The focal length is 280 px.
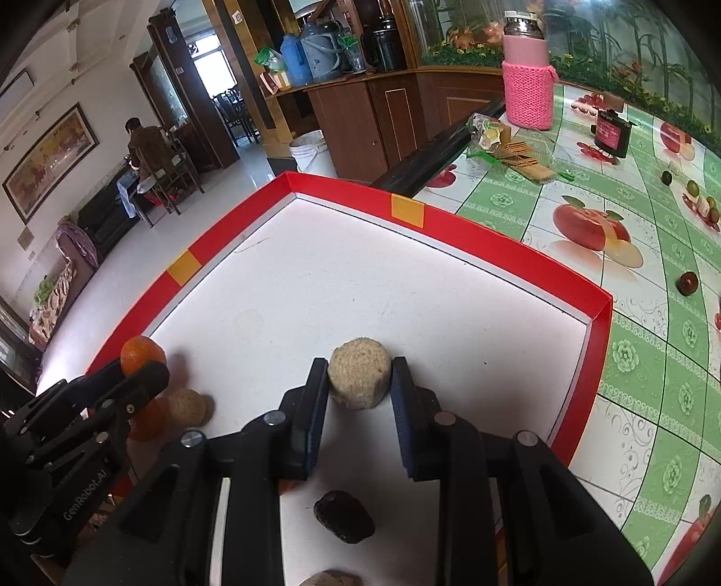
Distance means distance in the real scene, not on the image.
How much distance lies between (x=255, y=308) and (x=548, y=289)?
0.580 ft

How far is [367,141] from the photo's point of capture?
4.278 ft

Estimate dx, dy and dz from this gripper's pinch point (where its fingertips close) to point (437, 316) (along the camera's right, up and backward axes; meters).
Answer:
(0.041, 0.026, -0.012)

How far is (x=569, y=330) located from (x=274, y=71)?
1.895 m

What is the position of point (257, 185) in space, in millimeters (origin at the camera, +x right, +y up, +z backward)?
(-869, 972, -2177)

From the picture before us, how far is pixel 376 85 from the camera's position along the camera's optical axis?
101.9cm

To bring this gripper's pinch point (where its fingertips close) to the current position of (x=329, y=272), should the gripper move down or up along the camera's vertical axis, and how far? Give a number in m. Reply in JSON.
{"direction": "up", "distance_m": 0.052}

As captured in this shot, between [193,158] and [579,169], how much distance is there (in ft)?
13.562

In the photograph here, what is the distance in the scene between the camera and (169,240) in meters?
2.085

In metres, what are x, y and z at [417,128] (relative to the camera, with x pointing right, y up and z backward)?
(0.302, 0.857, -1.202)

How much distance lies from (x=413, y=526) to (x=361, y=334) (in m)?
0.099

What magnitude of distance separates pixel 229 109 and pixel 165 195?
1739 mm

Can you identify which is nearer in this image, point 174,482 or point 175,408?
point 174,482

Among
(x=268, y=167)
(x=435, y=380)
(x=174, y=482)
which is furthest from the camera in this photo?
(x=268, y=167)

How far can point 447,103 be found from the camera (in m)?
1.010

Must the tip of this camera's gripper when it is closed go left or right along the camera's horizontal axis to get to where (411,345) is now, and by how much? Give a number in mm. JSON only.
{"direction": "right", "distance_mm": 26}

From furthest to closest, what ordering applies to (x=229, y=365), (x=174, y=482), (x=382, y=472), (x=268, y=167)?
(x=268, y=167), (x=229, y=365), (x=382, y=472), (x=174, y=482)

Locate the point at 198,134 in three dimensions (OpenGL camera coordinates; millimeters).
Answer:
(-1967, 2018, -2577)

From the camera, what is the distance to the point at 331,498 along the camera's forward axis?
0.287 ft

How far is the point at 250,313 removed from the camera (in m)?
0.169

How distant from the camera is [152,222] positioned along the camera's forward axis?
8.604 ft

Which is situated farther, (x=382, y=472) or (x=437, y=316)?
(x=437, y=316)

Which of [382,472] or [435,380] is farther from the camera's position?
[435,380]

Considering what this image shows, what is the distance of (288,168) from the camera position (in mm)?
2003

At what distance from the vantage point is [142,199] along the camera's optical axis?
2486mm

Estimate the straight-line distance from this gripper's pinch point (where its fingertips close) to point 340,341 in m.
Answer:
0.022

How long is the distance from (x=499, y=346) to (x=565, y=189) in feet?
0.637
